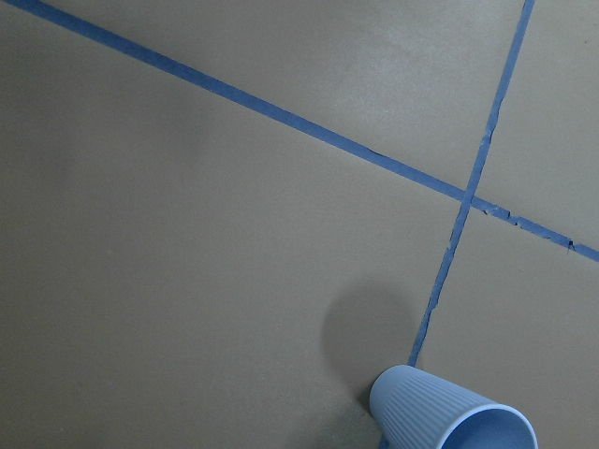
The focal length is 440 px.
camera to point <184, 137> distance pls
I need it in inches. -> 12.1
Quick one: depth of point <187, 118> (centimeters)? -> 30.7
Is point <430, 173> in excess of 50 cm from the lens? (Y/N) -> N
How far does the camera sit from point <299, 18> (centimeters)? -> 32.7
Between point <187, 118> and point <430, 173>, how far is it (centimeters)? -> 20.0
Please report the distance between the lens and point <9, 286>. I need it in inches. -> 11.0
